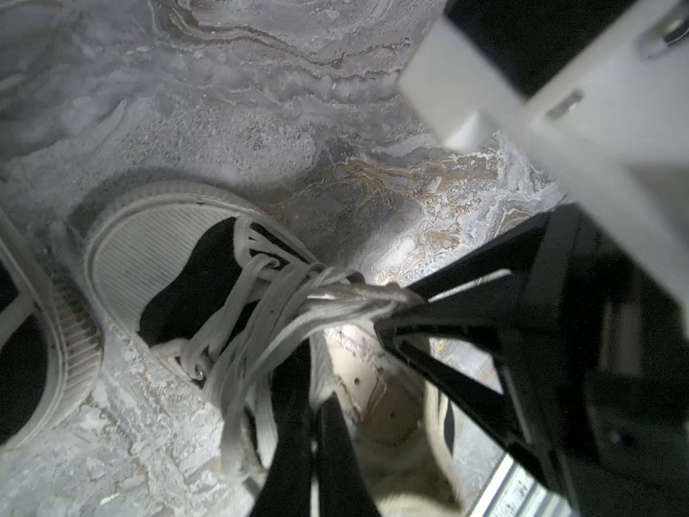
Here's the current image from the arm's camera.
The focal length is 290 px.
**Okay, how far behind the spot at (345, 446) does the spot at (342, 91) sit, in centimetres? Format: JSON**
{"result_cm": 13.4}

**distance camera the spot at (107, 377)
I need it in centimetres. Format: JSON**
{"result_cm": 16.8}

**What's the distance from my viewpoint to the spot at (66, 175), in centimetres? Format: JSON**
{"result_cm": 15.5}

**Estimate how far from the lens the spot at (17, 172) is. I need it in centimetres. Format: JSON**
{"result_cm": 14.7}

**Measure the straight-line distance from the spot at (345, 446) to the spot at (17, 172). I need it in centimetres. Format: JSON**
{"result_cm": 22.2}

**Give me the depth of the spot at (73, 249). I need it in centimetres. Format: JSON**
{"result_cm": 15.8}

